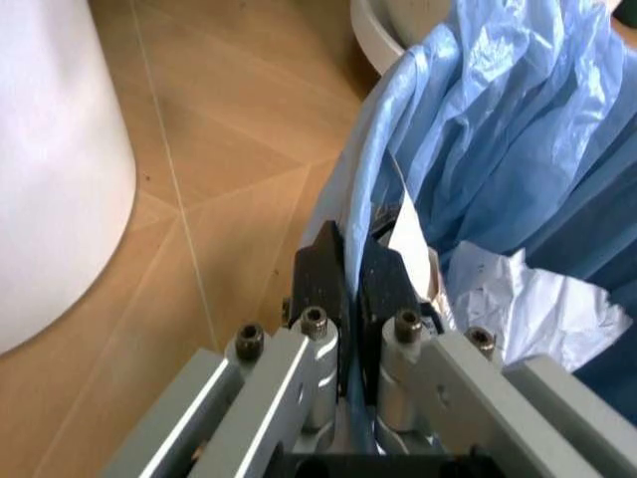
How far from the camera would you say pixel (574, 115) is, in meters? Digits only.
0.168
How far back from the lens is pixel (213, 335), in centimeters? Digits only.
39.1
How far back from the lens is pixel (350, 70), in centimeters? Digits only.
63.7
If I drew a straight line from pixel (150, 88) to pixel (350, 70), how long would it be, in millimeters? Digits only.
365
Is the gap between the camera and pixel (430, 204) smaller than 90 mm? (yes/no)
no
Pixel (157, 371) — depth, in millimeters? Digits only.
363
